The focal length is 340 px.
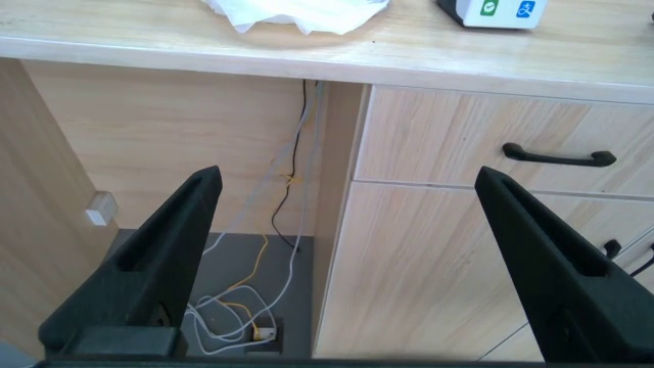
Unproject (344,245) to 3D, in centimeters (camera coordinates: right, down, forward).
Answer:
(3.4, 8.5, 51.9)

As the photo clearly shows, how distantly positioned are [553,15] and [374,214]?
1.074 feet

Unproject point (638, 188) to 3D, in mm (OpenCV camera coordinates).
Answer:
(434, -4, 454)

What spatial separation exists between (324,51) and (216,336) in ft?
3.114

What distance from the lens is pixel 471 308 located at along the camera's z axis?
69.0 centimetres

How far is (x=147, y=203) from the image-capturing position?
1135 mm

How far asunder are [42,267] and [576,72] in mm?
1167

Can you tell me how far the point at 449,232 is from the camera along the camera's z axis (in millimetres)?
512

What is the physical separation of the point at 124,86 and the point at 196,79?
7.17 inches

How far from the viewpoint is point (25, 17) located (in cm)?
33.9

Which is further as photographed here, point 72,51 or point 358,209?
point 358,209

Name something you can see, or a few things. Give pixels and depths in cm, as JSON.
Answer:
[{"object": "cabinet", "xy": [439, 133], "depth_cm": 37.5}]

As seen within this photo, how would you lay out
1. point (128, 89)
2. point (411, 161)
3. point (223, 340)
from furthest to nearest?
point (223, 340) → point (128, 89) → point (411, 161)

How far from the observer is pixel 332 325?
0.719 metres

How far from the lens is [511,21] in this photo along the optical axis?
0.356 m

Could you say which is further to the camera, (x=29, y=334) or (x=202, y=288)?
(x=202, y=288)

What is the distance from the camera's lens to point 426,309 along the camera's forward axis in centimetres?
68.5

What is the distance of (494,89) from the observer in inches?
12.95
